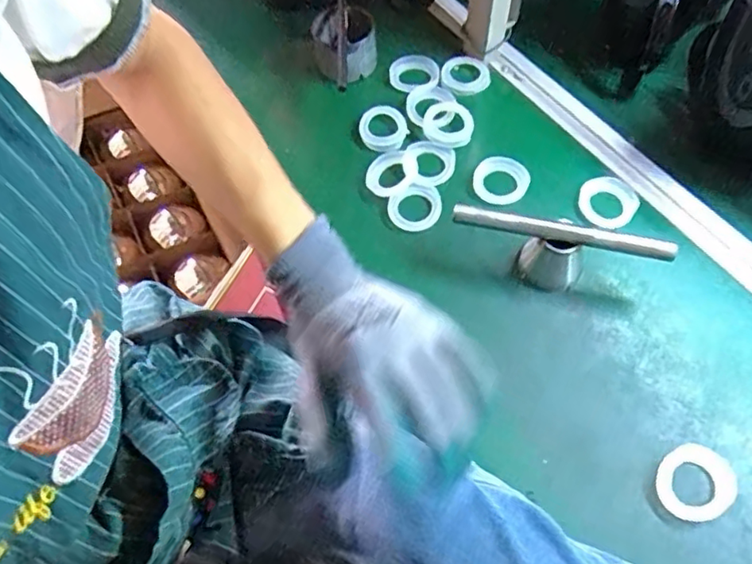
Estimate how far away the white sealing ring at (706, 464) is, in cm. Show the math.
Opposite edges: (654, 483), (738, 483)
Actual size ≈ 6.9 cm
Size in the image = 738 - 654 = 84 px
Focal length ≈ 610 px
Distance from the camera = focal length × actual size / size in the image = 610 × 6.9 / 84 = 50.1 cm
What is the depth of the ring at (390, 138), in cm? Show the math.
Opposite edges: (358, 131), (409, 131)
Actual size ≈ 5.9 cm
Size in the image = 409 - 358 = 51 px
Distance from the camera = focal length × actual size / size in the image = 610 × 5.9 / 51 = 70.6 cm
